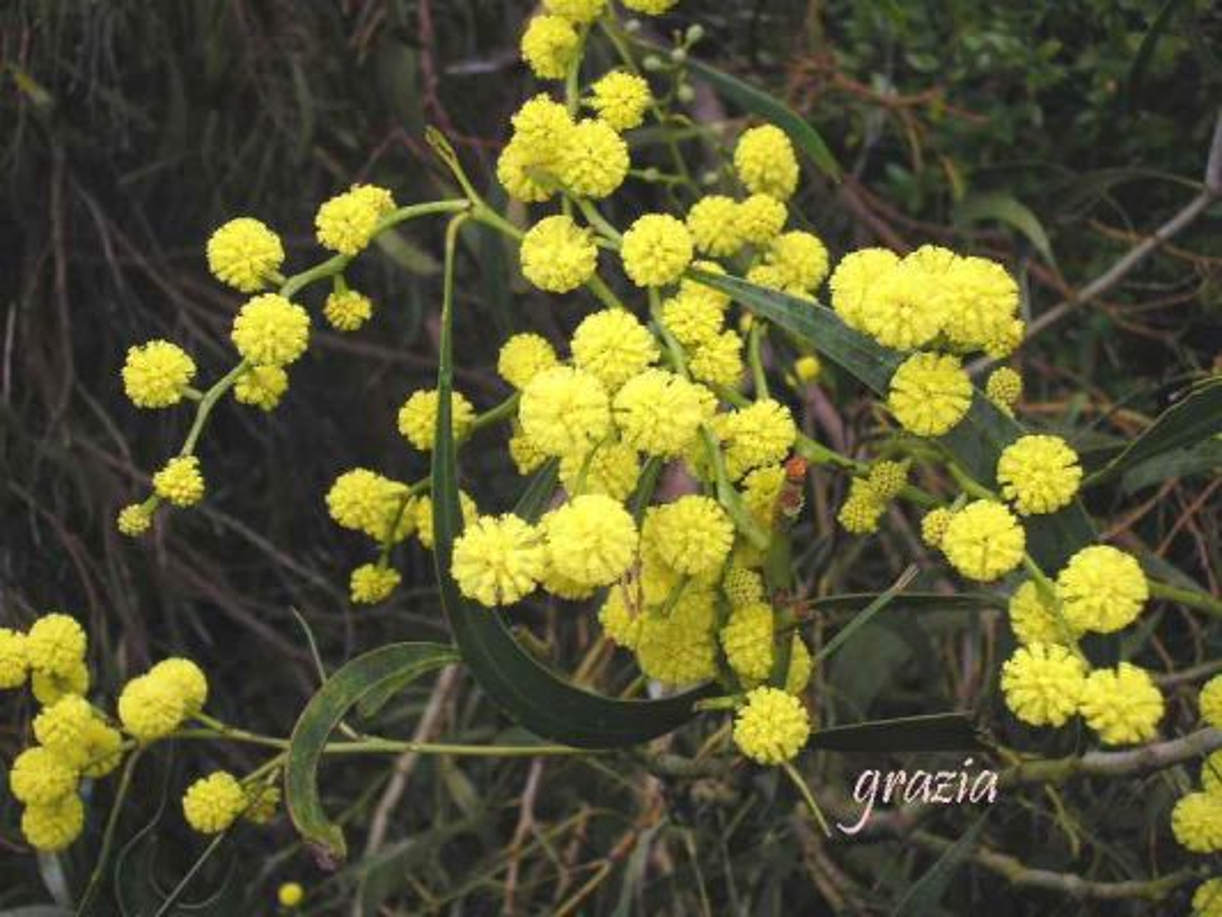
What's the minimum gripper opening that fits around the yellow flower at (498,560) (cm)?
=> 1.2
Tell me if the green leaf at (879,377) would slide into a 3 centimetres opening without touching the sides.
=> yes
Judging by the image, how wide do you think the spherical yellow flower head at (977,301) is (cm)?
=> 1.2
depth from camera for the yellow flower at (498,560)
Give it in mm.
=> 300
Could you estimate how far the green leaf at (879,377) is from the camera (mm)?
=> 318
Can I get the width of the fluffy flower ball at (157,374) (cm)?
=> 1.0
